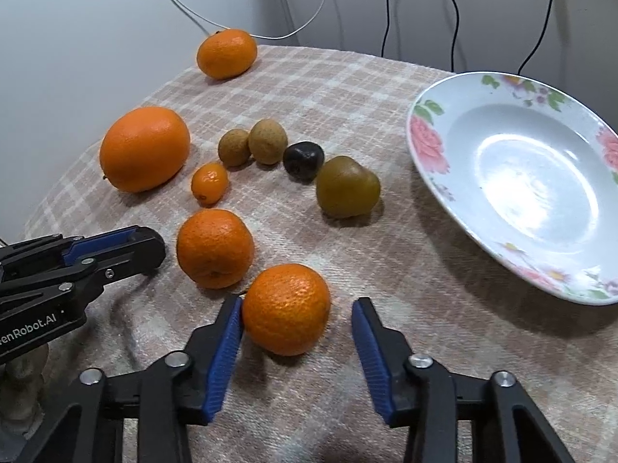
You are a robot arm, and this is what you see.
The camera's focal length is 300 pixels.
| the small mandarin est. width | 3.4 cm |
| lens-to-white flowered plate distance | 13.6 cm |
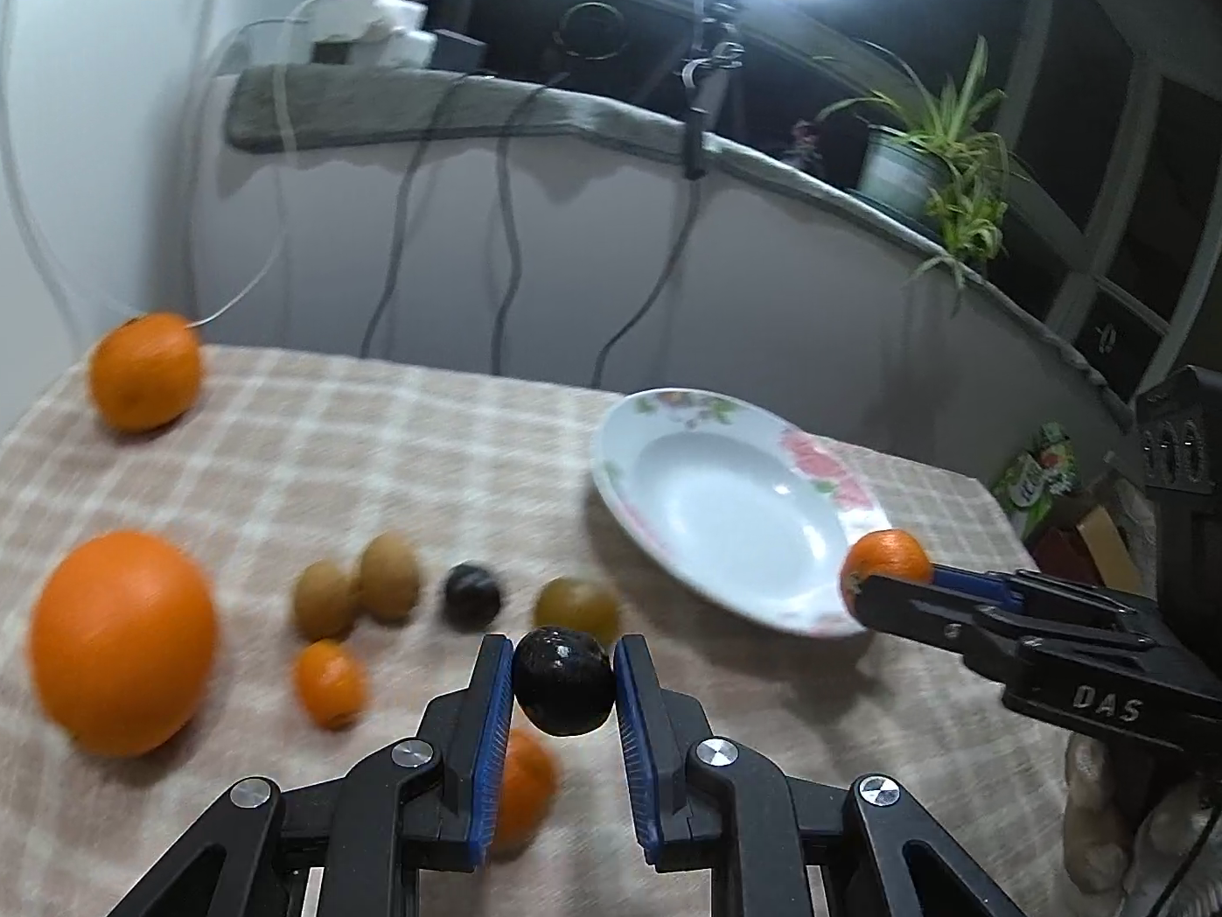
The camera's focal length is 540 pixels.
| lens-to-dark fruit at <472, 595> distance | 19.4 cm |
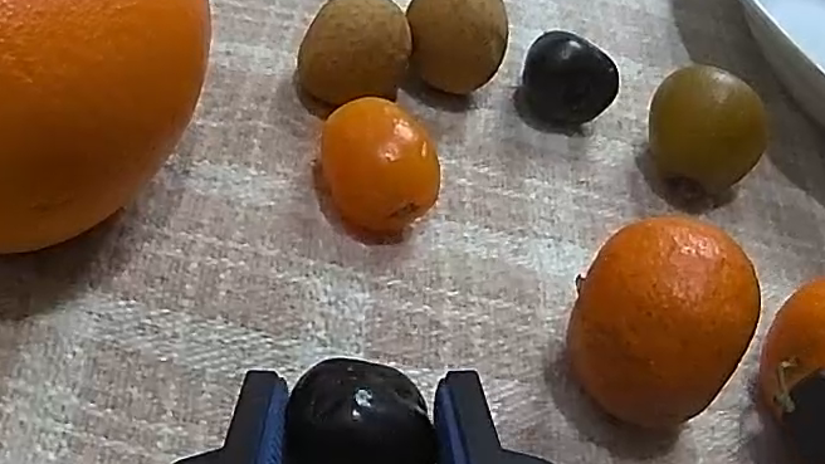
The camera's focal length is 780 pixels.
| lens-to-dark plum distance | 11.0 cm |
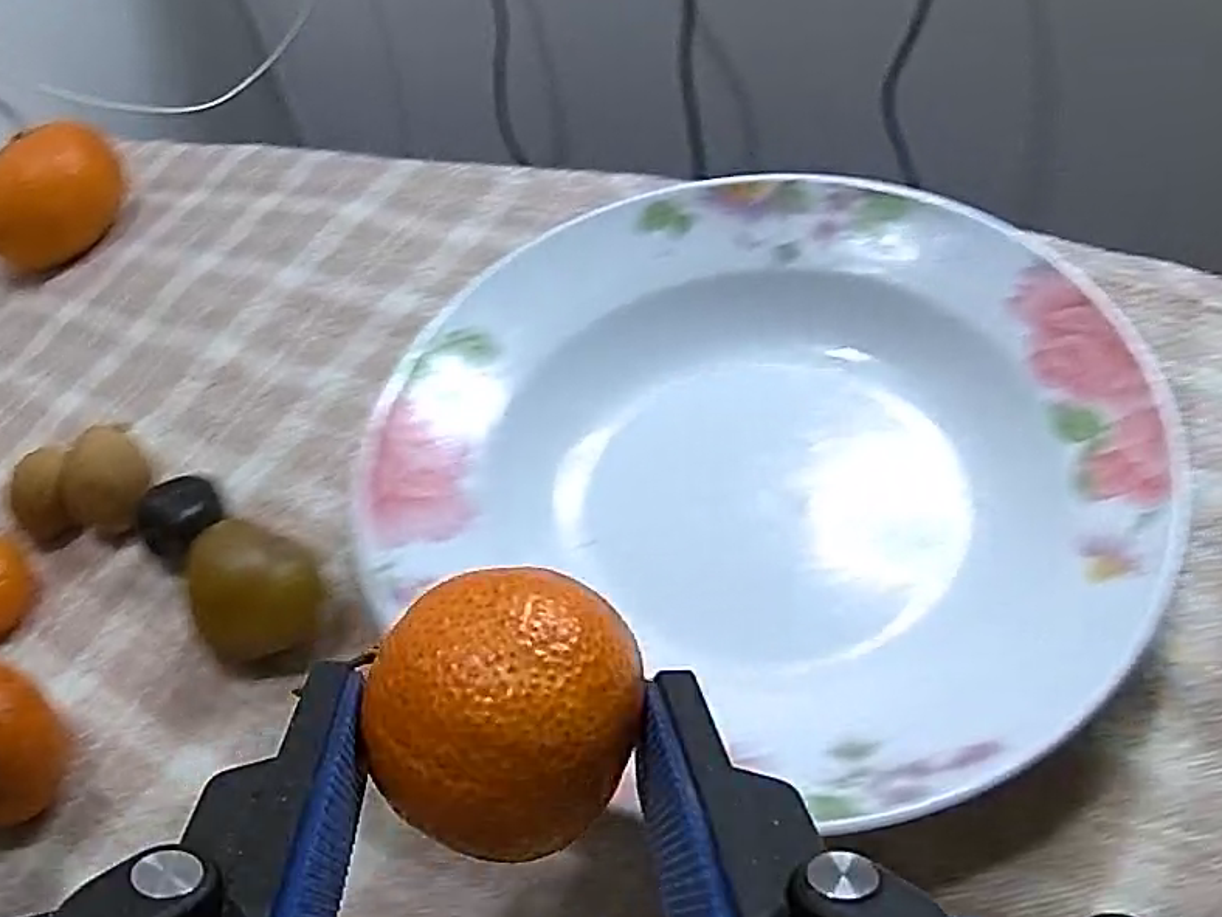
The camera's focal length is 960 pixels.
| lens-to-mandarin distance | 10.4 cm |
